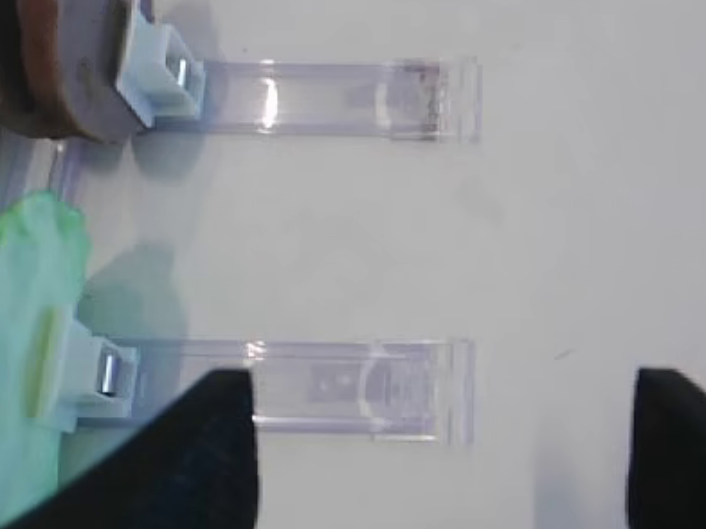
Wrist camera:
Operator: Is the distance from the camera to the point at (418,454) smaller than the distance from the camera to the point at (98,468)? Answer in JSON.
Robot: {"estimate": false}
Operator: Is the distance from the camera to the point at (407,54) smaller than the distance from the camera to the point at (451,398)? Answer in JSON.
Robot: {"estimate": false}
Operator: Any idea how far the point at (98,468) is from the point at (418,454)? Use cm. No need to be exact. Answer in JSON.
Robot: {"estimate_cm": 24}
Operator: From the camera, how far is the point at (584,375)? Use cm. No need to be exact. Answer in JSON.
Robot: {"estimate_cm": 33}
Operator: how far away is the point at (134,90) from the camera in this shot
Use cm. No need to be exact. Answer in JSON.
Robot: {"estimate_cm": 36}
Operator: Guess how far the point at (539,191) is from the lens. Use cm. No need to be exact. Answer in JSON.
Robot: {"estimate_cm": 36}
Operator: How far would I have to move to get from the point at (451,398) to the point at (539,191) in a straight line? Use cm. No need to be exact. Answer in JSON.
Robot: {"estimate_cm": 9}
